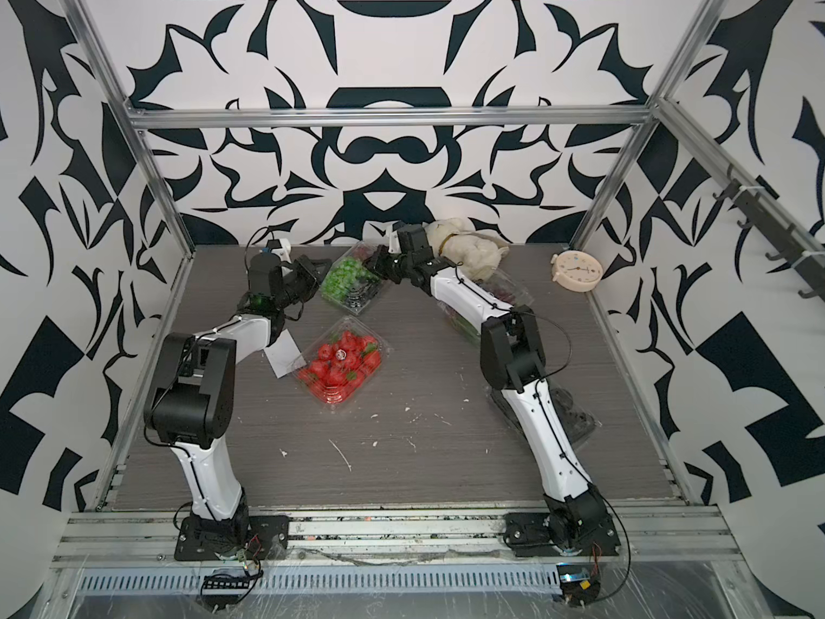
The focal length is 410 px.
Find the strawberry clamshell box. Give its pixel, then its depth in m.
(351, 356), 0.914 m
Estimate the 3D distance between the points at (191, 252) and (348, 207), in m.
0.501
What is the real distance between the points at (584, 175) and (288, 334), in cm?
88.6
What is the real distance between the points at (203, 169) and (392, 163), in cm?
49.4
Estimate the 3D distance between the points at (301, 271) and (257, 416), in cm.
33.5
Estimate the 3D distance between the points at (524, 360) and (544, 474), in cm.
19.5
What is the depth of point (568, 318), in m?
1.082
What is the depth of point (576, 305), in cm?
111.2
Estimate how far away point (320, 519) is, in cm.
78.7
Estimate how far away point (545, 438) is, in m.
0.676
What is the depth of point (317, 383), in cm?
92.2
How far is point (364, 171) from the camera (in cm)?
107.7
